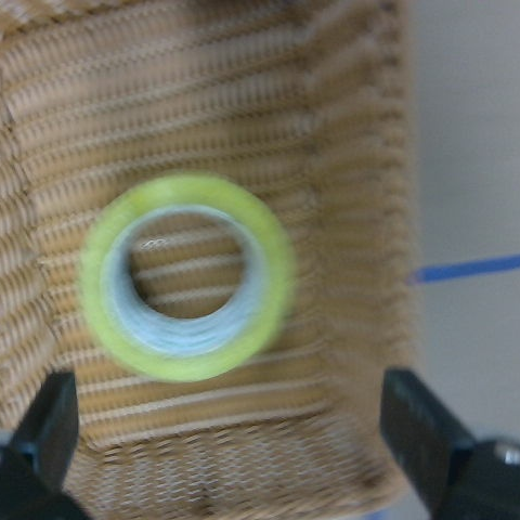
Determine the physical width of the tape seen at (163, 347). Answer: about 12.4 cm
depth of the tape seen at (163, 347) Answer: about 30.1 cm
